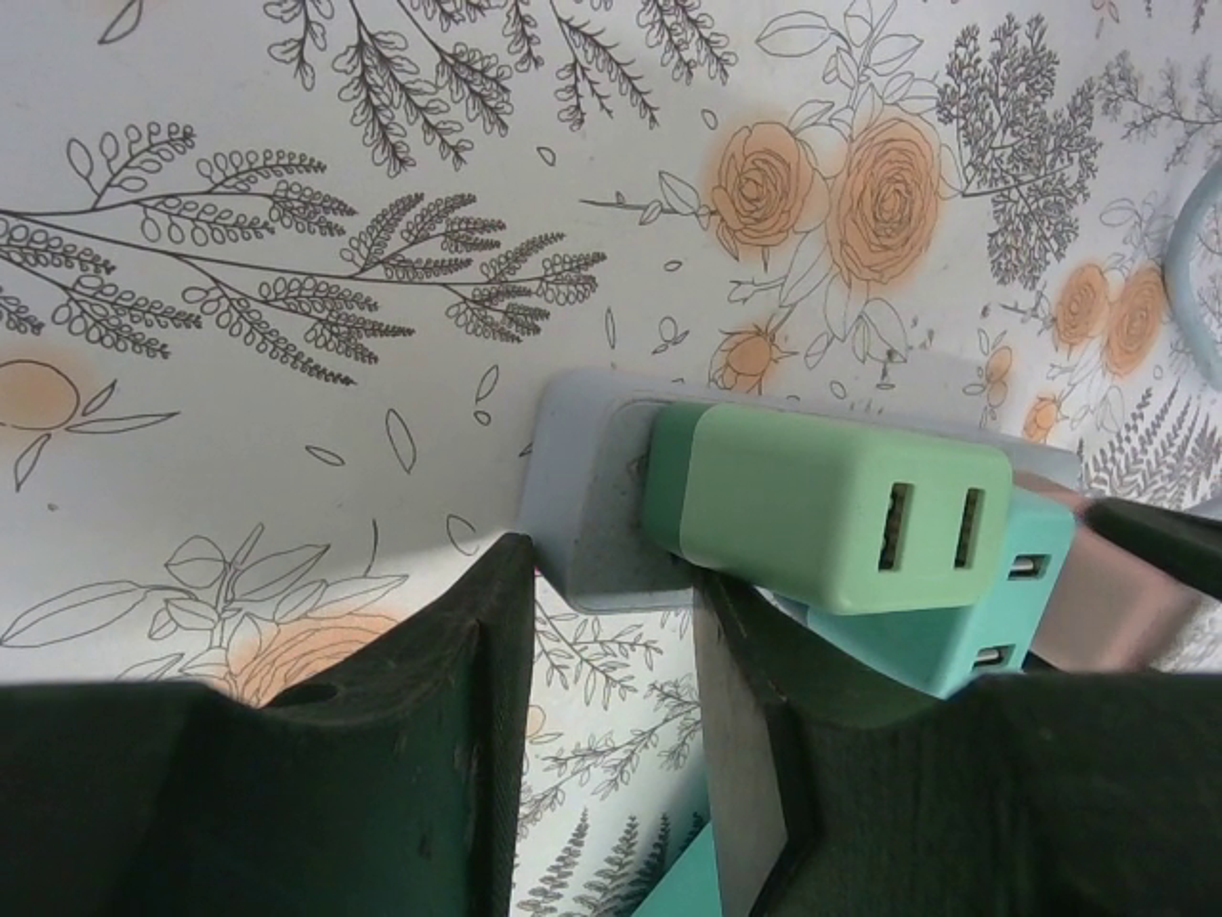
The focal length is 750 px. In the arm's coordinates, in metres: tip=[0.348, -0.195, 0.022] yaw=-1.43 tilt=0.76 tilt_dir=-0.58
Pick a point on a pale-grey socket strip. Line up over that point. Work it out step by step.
Pale-grey socket strip: pixel (583, 470)
Spot straight below the gripper: (610, 554)
Offset right in the picture ≈ -0.009 m
Offset up in the picture ≈ 0.021 m
Picture right, in the arm's axes = (cos(yaw), sin(yaw)) = (cos(-1.43), sin(-1.43)) = (0.140, -0.990)
Picture up, in the arm's axes = (-sin(yaw), cos(yaw)) = (0.990, 0.140)
Move = offset right × picture right + offset up × picture up = -0.009 × (0.140, -0.990) + 0.021 × (0.990, 0.140) = (0.020, 0.012) m
Goal = tip + move = (0.348, -0.195) + (0.020, 0.012) = (0.368, -0.183) m
Length of the move = √(0.020² + 0.012²) = 0.023 m
Lined up before the move (within 0.02 m)? 0.023 ≥ 0.02, so no
